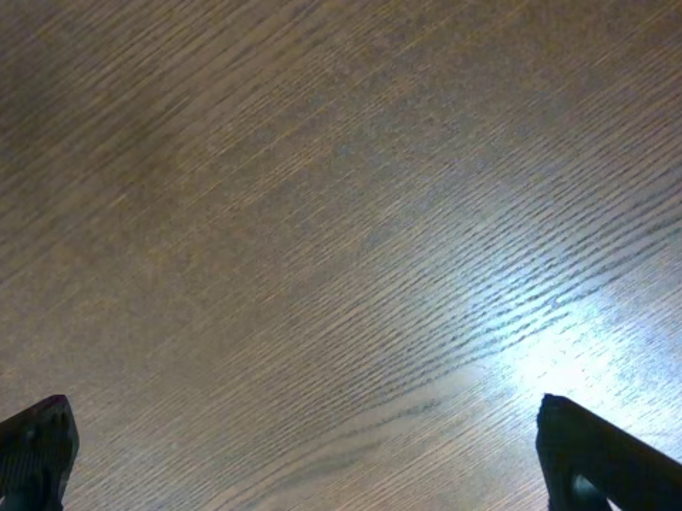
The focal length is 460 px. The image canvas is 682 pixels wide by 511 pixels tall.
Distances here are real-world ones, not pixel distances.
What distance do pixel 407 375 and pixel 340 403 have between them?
1.38 inches

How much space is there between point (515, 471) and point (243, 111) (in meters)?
0.225

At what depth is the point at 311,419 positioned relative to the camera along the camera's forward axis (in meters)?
0.224

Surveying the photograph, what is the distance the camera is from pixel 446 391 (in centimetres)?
23.3

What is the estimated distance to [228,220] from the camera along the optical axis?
199mm

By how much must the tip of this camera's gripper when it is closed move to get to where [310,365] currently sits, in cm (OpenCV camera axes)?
(-0.5, 1.8, 12.4)

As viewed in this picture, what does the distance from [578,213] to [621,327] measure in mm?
64

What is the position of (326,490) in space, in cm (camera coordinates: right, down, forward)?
(-0.8, 11.9, 23.3)

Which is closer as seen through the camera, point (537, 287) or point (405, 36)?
point (405, 36)

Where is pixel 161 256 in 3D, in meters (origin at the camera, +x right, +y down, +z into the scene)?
(-0.079, 0.000, 0.197)

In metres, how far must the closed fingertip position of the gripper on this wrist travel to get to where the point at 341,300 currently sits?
0.121

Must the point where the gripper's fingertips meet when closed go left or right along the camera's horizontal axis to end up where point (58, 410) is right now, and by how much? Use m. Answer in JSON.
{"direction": "left", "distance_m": 0.047}

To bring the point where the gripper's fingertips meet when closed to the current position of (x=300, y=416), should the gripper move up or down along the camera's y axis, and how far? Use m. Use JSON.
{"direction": "down", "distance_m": 0.044}

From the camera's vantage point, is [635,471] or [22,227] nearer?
[635,471]

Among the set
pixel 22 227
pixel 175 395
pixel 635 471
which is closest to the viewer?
pixel 635 471

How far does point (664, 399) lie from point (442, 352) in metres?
0.124

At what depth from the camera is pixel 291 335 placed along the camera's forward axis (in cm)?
21.4

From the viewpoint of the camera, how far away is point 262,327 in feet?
0.692

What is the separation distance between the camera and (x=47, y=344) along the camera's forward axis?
7.72 inches

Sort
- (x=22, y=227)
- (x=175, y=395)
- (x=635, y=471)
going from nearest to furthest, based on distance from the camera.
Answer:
(x=635, y=471) < (x=22, y=227) < (x=175, y=395)

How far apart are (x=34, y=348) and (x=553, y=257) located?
244 millimetres

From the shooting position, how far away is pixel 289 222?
203mm

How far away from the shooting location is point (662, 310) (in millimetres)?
242

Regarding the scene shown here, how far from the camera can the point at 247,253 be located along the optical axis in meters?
0.203

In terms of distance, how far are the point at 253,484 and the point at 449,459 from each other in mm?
100

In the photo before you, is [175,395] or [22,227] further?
[175,395]

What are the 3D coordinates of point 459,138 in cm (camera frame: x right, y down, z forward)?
(5.2, -5.2, 20.8)
